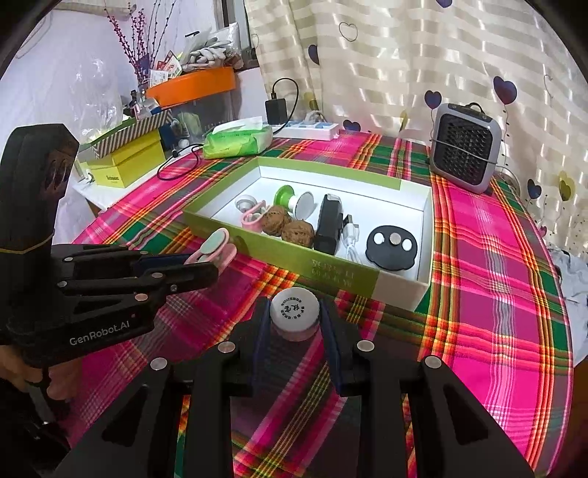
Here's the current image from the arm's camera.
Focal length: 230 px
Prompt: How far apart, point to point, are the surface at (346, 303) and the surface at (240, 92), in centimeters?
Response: 71.2

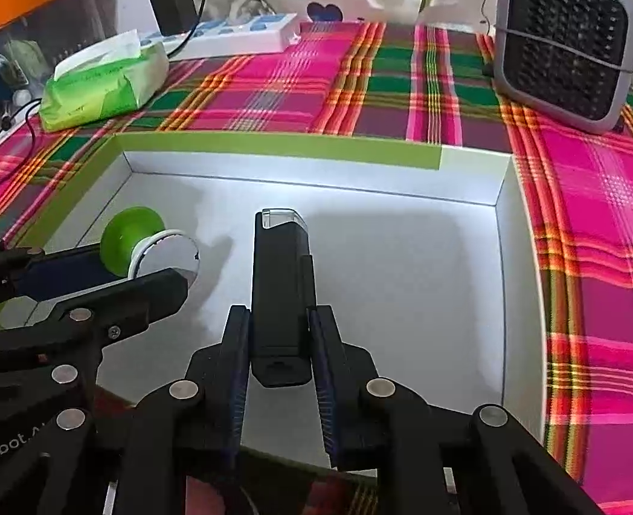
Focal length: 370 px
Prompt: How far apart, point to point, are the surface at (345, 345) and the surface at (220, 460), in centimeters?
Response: 4.7

